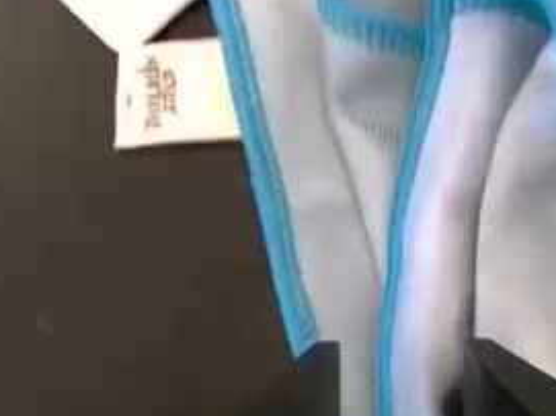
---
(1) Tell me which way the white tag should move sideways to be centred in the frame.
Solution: Right
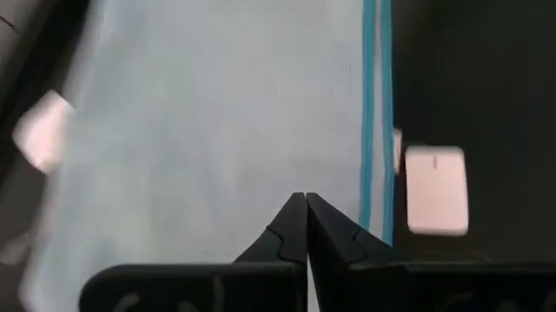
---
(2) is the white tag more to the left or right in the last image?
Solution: Right
